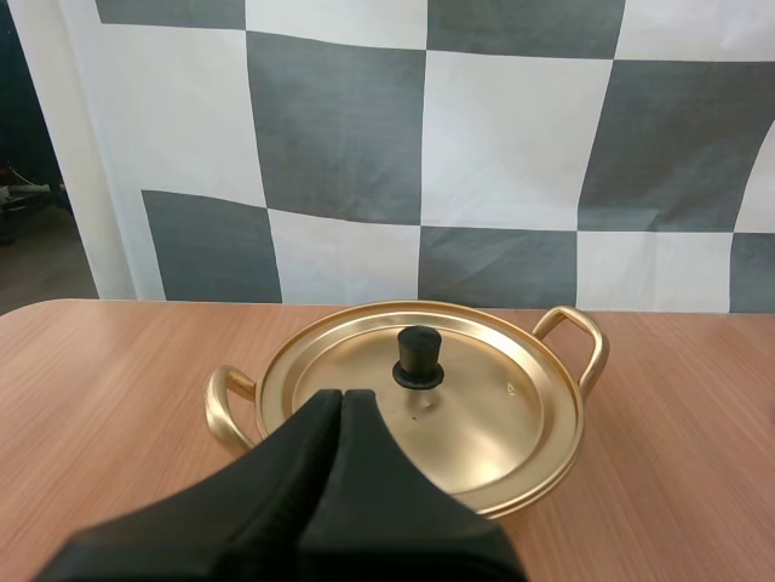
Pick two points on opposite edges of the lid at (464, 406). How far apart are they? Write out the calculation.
Real size ≈ 16.6 cm
Edge pixels: (287, 343), (576, 446)
Size in pixels = √((576 − 287)² + (446 − 343)²) = 307 px
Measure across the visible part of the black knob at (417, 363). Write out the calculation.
Real size ≈ 3.3 cm
Edge pixels: (417, 326), (417, 388)
Size in pixels = 388 − 326 = 62 px
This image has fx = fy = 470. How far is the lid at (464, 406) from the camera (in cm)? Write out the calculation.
Distance from the camera = focal length × real size ÷ size in pixels = 470 × 16.6 ÷ 307 = 25.4 cm
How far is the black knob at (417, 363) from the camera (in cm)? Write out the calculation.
Distance from the camera = focal length × real size ÷ size in pixels = 470 × 3.3 ÷ 62 = 25.0 cm
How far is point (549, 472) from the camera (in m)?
0.204
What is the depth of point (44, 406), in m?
0.333
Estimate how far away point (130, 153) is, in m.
0.482
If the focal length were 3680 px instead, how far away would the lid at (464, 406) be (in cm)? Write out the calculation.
Distance from the camera = focal length × real size ÷ size in pixels = 3680 × 16.6 ÷ 307 = 199.0 cm
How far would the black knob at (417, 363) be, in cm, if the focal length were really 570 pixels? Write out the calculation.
Distance from the camera = focal length × real size ÷ size in pixels = 570 × 3.3 ÷ 62 = 30.3 cm
